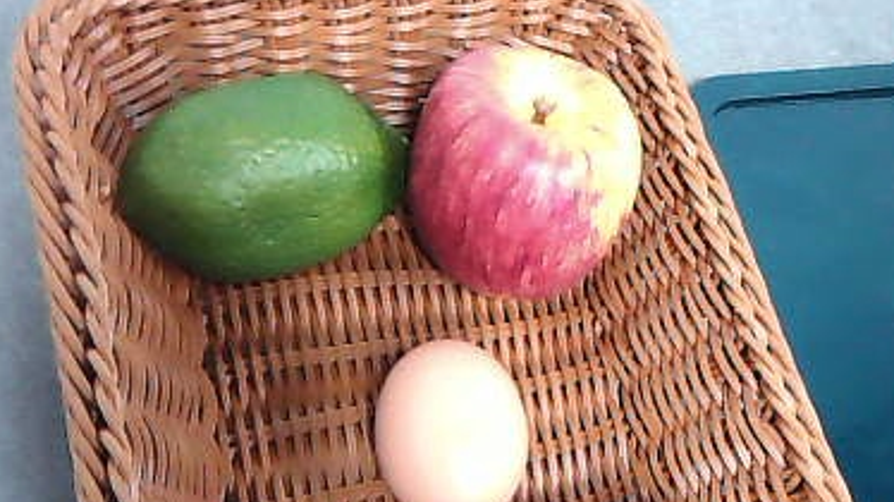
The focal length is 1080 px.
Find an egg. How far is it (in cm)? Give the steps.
Position in the image: (455, 433)
Edges: (376, 436), (529, 436)
Apparent size = 529 − 376 = 153 px
True size ≈ 4.4 cm
Depth = focal length × true size ÷ apparent size = 1080 × 4.4 ÷ 153 = 31.1 cm
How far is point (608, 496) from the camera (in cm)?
35.3
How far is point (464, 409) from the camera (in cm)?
30.6
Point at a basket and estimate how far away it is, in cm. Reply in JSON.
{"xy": [144, 455], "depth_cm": 27.1}
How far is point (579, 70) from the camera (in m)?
0.336
